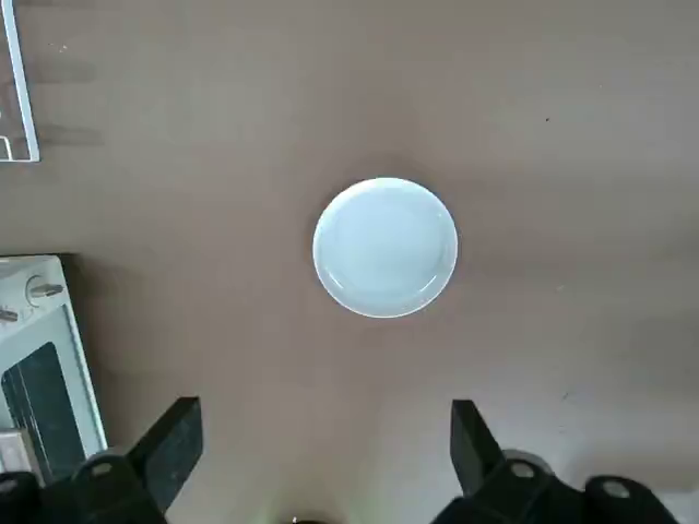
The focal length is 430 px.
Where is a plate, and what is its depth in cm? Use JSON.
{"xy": [384, 239], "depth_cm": 55.8}
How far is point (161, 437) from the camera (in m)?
0.112
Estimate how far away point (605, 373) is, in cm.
62.5
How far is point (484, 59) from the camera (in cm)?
50.1
